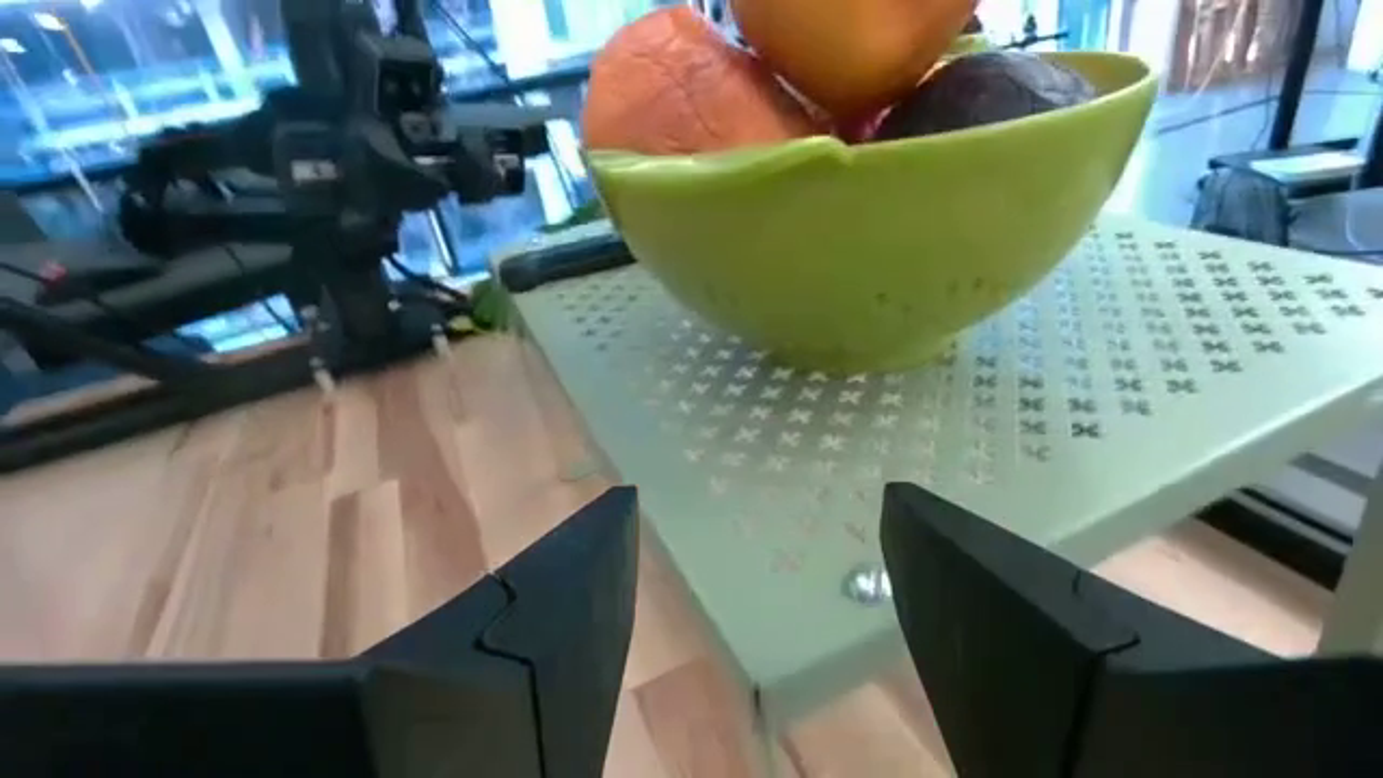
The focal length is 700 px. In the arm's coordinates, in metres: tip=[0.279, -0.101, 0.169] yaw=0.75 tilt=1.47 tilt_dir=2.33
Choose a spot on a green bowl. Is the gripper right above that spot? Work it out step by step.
Green bowl: at (867, 217)
Spot straight below the gripper: (794, 643)
Error right in the image ≈ 0.026 m
Error up in the image ≈ 0.045 m
Image right, in the arm's axes = (cos(yaw), sin(yaw)) = (cos(0.75), sin(0.75)) = (0.732, 0.682)
Image up, in the arm's axes = (-sin(yaw), cos(yaw)) = (-0.682, 0.732)
Move = error right × image right + error up × image up = 0.026 × (0.732, 0.682) + 0.045 × (-0.682, 0.732) = (-0.012, 0.051) m
Goal = tip + move = (0.279, -0.101) + (-0.012, 0.051) = (0.267, -0.050) m
Distance to move = √((-0.012)² + 0.051²) = 0.052 m
Lined up (within 0.02 m)? 0.052 ≥ 0.02, so no
